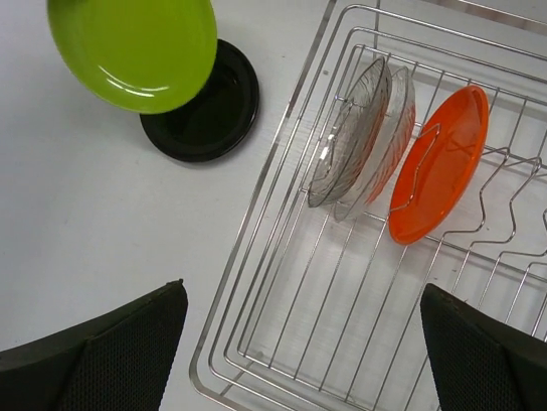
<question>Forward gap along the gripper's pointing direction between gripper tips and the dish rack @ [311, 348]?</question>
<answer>Along the gripper's pointing direction, the dish rack @ [311, 348] lies ahead of the fingertips by 0.114 m.</answer>
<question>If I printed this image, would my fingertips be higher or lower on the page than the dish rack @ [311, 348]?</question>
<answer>The fingertips are higher in the image.</answer>
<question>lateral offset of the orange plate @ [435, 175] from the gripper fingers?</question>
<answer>In the left-right direction, the orange plate @ [435, 175] is displaced from the claw by 0.109 m right.</answer>
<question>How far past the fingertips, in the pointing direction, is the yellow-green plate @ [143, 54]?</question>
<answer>In the gripper's forward direction, the gap from the tips to the yellow-green plate @ [143, 54] measures 0.326 m.</answer>
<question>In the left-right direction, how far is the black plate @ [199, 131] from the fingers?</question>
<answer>The lateral move that lines the hand up with the black plate @ [199, 131] is 0.139 m left.</answer>
